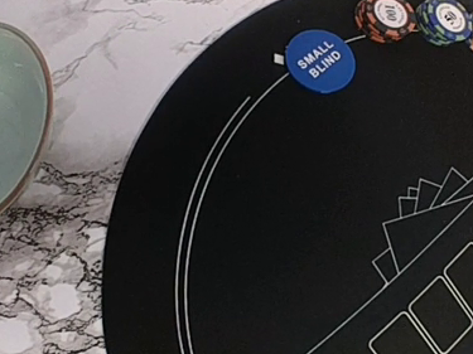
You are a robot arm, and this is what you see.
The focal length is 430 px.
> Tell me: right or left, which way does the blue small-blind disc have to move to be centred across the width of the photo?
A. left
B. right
A
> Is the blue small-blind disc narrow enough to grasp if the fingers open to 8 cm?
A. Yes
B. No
A
